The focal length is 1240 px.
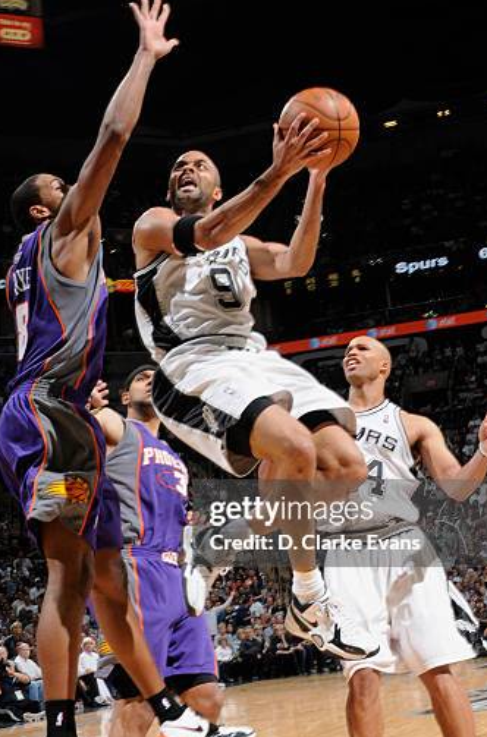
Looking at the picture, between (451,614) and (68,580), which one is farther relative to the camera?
(451,614)

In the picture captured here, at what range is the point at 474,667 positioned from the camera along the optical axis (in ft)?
48.8

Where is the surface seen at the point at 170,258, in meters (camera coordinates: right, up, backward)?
(-0.29, 0.44, -4.97)

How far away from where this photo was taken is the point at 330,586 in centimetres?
592

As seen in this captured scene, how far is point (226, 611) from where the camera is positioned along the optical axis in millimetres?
16665

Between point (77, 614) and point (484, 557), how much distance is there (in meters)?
14.6

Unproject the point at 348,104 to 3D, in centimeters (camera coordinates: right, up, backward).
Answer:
(42, 106, -498)

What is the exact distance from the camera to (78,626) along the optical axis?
4.19 m

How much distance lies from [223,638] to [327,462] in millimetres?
11946

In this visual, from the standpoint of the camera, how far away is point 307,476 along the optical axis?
443 cm

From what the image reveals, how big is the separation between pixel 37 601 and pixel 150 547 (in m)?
12.1

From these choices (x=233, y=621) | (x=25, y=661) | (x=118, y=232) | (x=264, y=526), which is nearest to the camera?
(x=264, y=526)

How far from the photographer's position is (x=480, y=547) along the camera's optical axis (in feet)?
60.1

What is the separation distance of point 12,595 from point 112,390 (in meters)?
7.69

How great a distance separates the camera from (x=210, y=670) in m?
5.82

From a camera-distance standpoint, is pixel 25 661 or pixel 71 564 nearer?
pixel 71 564

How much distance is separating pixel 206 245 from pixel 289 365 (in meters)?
0.78

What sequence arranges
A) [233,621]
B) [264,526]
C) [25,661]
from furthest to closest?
[233,621] → [25,661] → [264,526]

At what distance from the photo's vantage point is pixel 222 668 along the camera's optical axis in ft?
54.0

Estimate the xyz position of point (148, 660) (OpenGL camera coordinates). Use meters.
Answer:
(-0.34, -1.06, -4.51)

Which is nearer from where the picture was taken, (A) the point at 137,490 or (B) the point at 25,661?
(A) the point at 137,490

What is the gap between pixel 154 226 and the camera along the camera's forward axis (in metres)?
4.74

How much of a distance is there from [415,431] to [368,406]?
30cm
